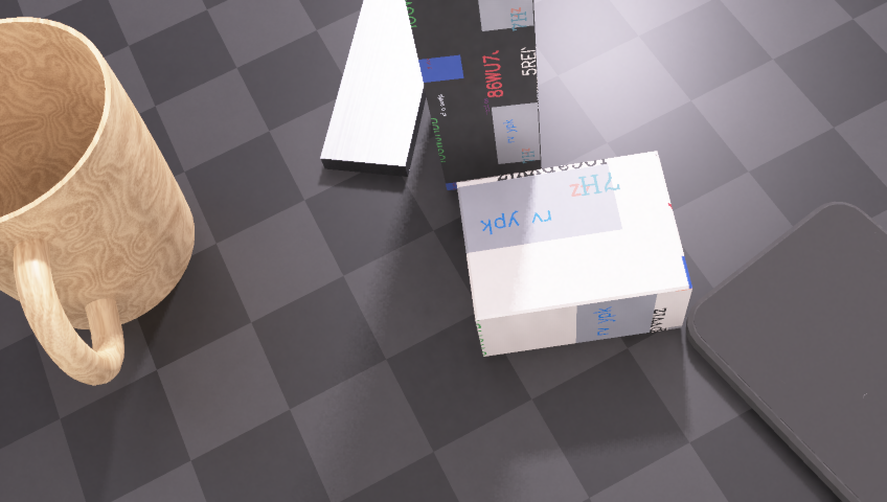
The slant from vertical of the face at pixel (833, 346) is 90°.
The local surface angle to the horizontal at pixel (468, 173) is 90°.
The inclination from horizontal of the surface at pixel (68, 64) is 88°.
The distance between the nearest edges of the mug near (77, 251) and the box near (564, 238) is 9.9cm.
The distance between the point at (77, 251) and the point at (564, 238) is 15.1cm.
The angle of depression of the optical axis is 62°.
